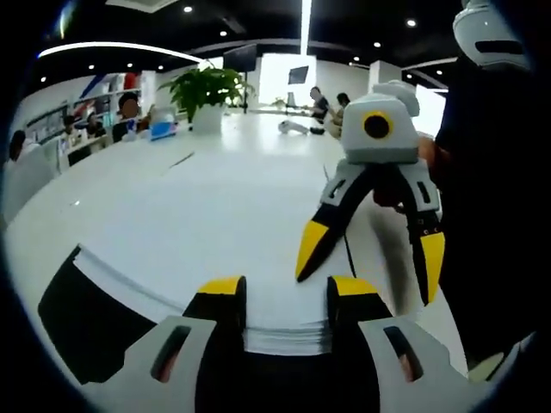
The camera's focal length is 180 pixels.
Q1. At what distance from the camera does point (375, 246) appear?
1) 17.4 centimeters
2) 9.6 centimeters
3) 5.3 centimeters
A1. 1

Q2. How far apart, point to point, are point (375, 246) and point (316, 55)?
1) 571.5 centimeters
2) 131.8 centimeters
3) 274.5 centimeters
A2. 1

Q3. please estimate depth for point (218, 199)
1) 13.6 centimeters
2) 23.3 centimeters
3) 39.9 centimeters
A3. 2

